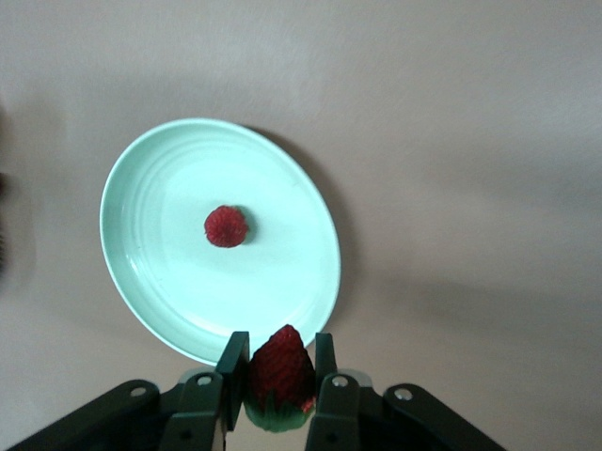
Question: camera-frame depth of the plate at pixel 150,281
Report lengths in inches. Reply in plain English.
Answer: It's roughly 12.4 inches from the lens.

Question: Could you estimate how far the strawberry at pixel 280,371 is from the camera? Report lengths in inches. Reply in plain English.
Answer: That's 5.4 inches.

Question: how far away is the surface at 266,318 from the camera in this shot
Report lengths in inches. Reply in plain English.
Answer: Maybe 11.6 inches.

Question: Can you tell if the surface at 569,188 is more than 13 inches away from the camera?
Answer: no

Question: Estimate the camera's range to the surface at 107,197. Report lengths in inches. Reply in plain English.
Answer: That's 11.2 inches.

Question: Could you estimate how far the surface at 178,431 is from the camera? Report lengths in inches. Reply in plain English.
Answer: I'd say 3.4 inches.

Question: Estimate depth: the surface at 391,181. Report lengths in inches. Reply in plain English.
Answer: It's roughly 9.7 inches from the lens.

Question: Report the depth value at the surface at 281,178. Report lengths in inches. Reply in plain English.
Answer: That's 10.1 inches.

